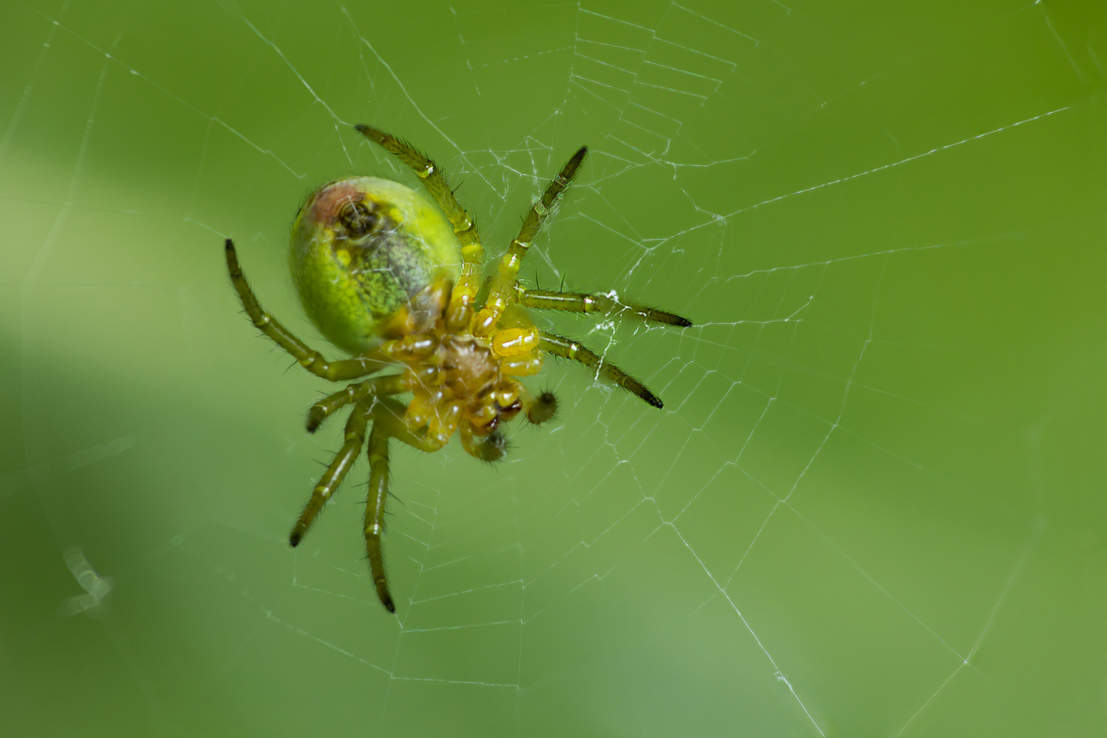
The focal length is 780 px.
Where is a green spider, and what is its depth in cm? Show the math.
Location: (422, 324)
Endpoints: (375, 128), (392, 609)
Size in pixels = sqrt((392 - 375)^2 + (609 - 128)^2) = 481 px
Physical size: about 1.1 cm
Depth = focal length * physical size / size in pixels = 780 * 1.1 / 481 = 1.8 cm
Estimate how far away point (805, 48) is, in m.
0.02
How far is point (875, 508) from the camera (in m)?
0.02
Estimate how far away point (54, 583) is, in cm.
2.0
